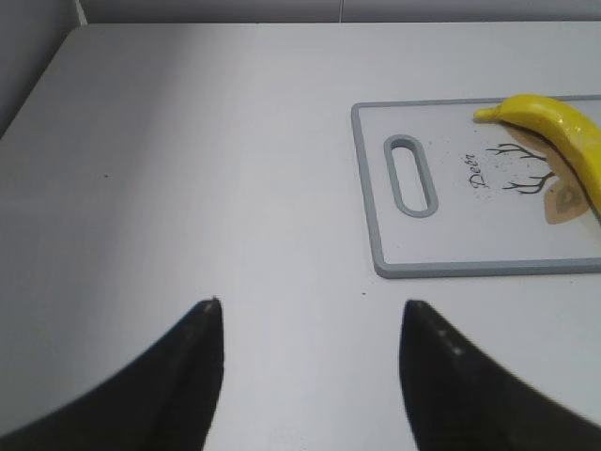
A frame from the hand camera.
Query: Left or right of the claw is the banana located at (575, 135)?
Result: Right.
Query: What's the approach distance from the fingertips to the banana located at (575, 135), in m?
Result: 0.342 meters.
